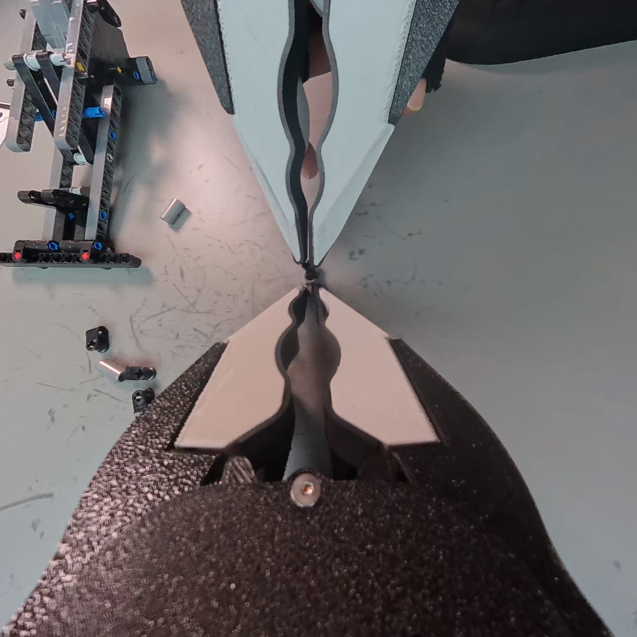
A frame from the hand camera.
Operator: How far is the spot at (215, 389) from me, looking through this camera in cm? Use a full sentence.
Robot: The distance from the camera to the spot at (215, 389) is 7.8 cm.
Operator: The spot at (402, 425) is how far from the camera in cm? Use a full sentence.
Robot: The spot at (402, 425) has a depth from the camera of 6.8 cm.
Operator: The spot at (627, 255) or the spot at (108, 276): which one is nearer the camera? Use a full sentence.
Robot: In this photo, of the spot at (627, 255) and the spot at (108, 276), the one closer to the camera is the spot at (627, 255).
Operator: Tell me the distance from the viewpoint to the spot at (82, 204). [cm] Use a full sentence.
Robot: In this image, the depth of the spot at (82, 204) is roughly 17.2 cm.
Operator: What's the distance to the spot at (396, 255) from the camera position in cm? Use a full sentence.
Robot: The camera sees the spot at (396, 255) at a depth of 15.4 cm.
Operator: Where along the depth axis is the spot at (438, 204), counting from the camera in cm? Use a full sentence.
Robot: Along the camera's viewing axis, the spot at (438, 204) is 15.8 cm out.
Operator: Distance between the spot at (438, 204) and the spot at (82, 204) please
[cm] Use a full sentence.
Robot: Measured point to point, the spot at (438, 204) and the spot at (82, 204) are 22.4 cm apart.
